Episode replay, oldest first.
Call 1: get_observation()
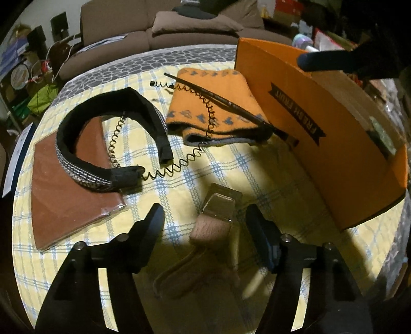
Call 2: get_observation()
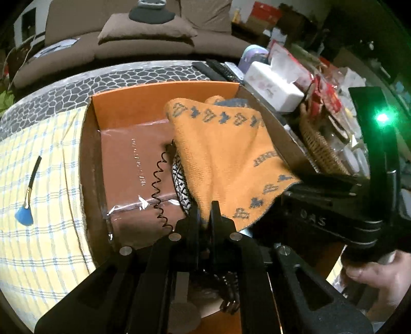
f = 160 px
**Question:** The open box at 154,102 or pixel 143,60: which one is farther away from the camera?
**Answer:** Pixel 143,60

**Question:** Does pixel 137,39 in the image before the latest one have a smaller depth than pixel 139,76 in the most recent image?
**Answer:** No

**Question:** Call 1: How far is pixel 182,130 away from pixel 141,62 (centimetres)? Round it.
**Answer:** 32 cm

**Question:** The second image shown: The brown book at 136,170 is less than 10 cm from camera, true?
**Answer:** No

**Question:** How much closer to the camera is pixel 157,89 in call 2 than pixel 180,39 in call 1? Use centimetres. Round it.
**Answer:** 51 cm

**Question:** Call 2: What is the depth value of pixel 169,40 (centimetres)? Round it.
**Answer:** 69 cm

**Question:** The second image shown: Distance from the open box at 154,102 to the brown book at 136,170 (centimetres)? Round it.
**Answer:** 10 cm

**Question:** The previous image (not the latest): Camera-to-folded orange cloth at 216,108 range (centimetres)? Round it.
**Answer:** 18 cm

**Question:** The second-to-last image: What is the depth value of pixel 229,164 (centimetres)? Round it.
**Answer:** 16 cm

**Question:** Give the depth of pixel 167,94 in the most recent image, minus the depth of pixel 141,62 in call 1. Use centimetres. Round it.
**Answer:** -13 cm

